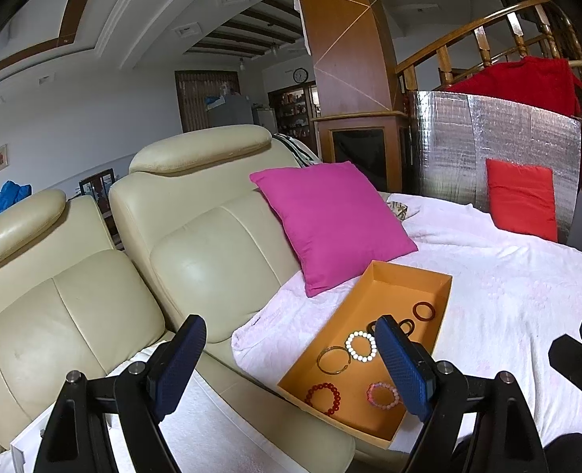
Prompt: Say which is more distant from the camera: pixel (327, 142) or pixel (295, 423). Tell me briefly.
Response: Pixel (327, 142) is the more distant one.

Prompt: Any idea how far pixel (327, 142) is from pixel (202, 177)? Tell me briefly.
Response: Around 74.4 centimeters, point to point.

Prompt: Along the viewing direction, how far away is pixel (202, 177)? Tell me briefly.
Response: I'd estimate 66.6 centimeters.

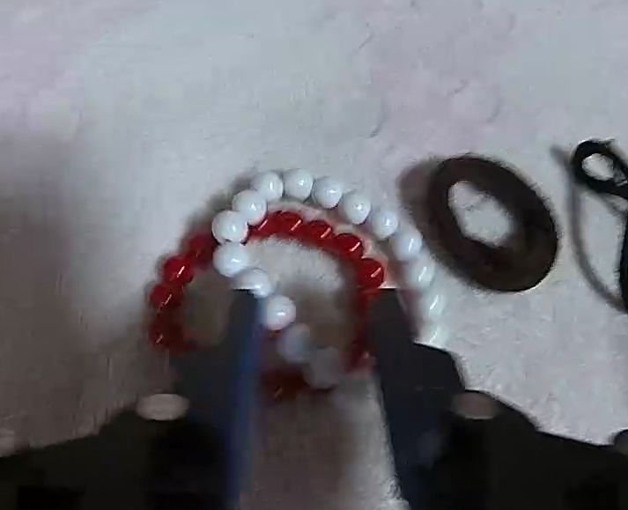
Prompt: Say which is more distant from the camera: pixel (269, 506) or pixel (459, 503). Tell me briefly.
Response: Pixel (269, 506) is the more distant one.

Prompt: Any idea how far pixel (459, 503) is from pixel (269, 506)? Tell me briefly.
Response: Around 6.4 centimeters, point to point.

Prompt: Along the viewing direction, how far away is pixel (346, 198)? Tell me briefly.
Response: I'd estimate 15.6 centimeters.

